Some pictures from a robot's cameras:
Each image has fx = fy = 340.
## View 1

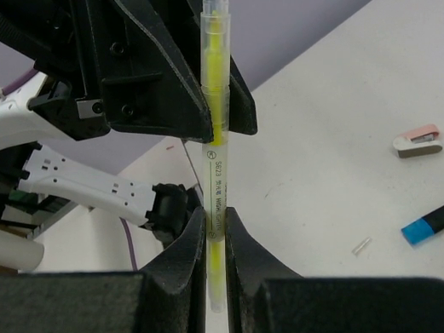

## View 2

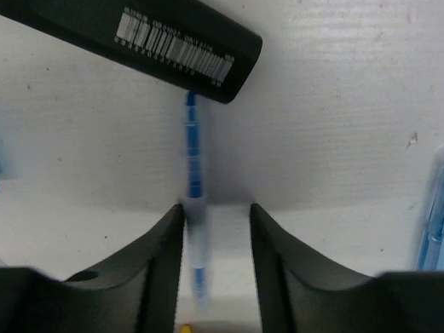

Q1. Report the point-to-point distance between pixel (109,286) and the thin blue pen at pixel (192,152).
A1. ~69 millimeters

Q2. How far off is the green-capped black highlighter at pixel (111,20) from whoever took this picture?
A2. ~84 millimeters

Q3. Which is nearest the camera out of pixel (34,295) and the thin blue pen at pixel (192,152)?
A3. pixel (34,295)

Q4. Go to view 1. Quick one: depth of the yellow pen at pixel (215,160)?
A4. ~123 millimeters

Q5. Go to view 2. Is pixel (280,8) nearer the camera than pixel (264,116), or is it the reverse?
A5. pixel (280,8)

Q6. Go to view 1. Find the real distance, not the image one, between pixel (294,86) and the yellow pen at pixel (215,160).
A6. ~647 millimeters

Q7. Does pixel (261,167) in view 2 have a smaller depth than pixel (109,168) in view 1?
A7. yes

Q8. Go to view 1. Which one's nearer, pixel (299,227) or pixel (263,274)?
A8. pixel (263,274)

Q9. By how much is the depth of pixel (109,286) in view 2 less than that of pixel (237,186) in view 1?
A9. 611 millimeters

